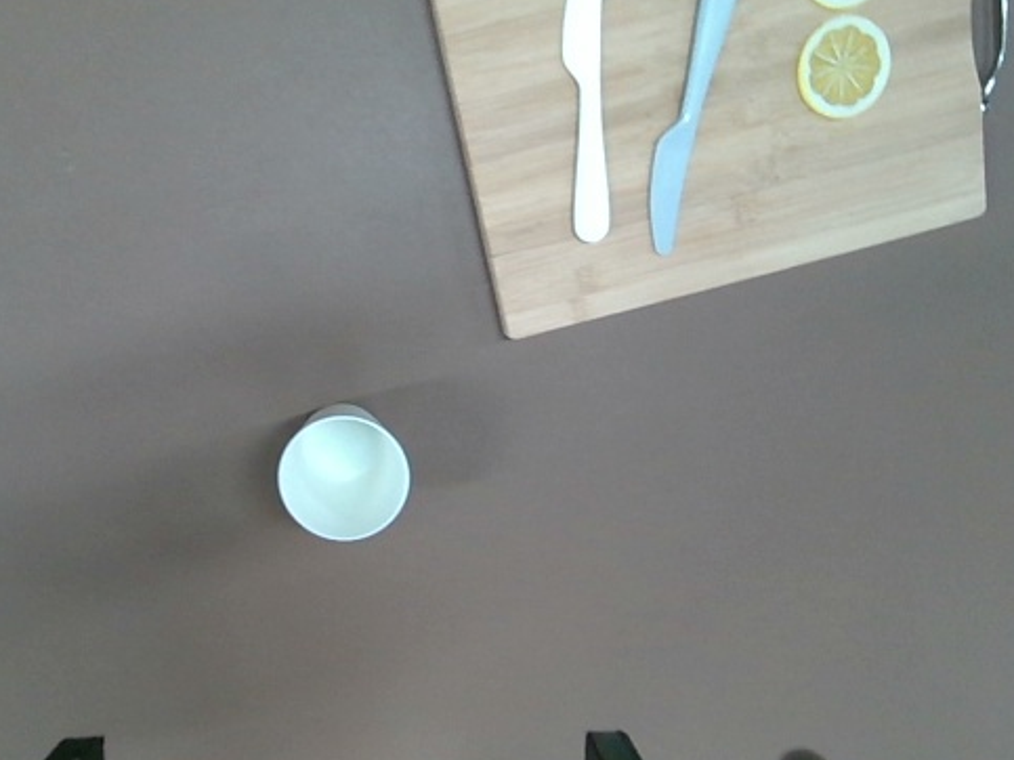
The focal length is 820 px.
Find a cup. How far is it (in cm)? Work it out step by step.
Position in the image: (341, 469)
Edges: (298, 522), (387, 433)
Span in pixels = sqrt((387 - 298)^2 + (522 - 433)^2) = 126 px
Physical span ≈ 8.2 cm
Depth = focal length * physical span / span in pixels = 820 * 8.2 / 126 = 53.4 cm
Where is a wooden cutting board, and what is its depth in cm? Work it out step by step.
Position in the image: (794, 185)
Edges: (463, 141), (981, 121)
Span in pixels = sqrt((981 - 463)^2 + (141 - 121)^2) = 518 px
Physical span ≈ 34.4 cm
Depth = focal length * physical span / span in pixels = 820 * 34.4 / 518 = 54.5 cm
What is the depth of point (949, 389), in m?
0.58
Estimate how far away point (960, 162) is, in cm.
53.4
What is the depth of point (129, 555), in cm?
56.3
